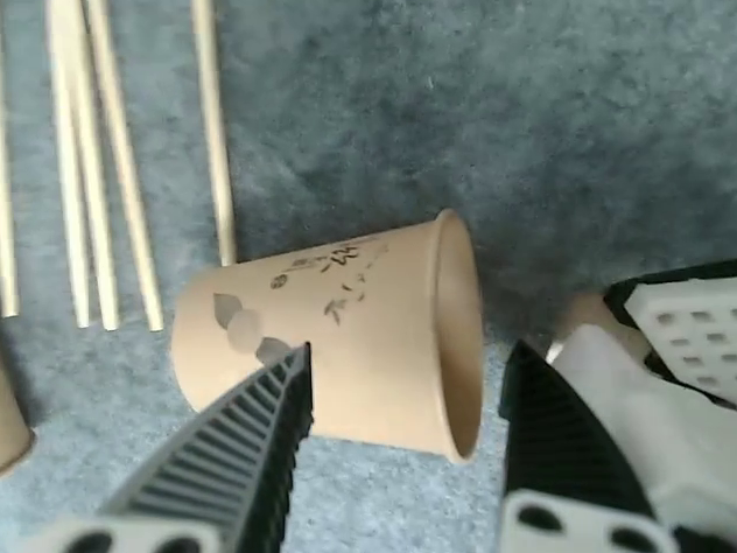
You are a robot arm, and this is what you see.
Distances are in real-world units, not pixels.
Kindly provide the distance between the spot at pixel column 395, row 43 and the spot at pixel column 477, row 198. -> The distance is about 5.7 centimeters.
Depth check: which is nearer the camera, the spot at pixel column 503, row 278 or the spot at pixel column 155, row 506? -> The spot at pixel column 155, row 506 is closer.
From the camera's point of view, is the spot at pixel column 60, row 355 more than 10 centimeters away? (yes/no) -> Yes.
